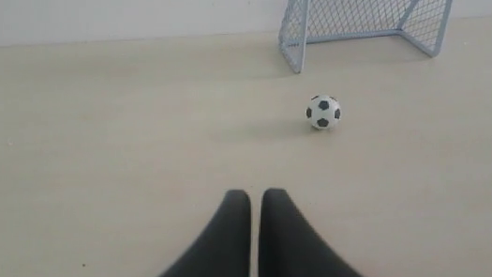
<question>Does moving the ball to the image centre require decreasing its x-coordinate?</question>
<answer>Yes</answer>
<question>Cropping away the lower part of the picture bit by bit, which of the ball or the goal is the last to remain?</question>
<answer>The goal</answer>
